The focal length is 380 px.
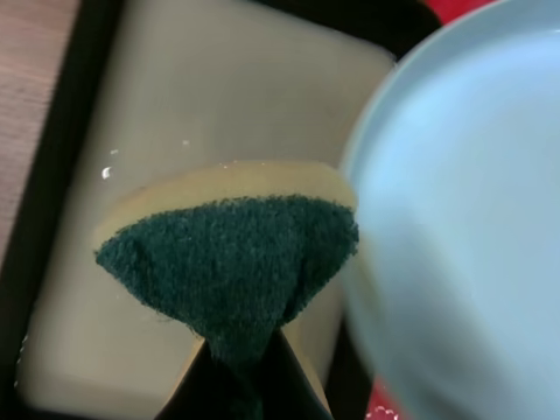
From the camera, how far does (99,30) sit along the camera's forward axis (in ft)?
0.639

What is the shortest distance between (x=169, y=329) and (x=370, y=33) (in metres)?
0.212

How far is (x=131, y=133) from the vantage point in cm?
20.6

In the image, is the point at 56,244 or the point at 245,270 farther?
the point at 56,244

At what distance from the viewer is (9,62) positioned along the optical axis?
0.193 m

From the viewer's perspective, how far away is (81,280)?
198mm

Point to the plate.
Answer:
(491, 210)

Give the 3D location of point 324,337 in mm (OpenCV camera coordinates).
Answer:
(26, 77, 230)

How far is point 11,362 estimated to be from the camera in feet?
0.601

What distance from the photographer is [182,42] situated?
8.43 inches

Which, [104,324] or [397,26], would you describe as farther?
[397,26]

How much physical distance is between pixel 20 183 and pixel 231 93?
0.417 ft

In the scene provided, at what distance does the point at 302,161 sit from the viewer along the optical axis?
0.227 metres

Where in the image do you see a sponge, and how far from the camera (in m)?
[229,263], 0.071 m

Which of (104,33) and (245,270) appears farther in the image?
(104,33)

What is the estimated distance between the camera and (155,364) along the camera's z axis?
206mm

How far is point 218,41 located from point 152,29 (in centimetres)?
3.8

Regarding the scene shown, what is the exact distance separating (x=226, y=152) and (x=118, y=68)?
77 mm

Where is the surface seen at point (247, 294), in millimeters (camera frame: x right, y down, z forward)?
(-6, 16, 72)
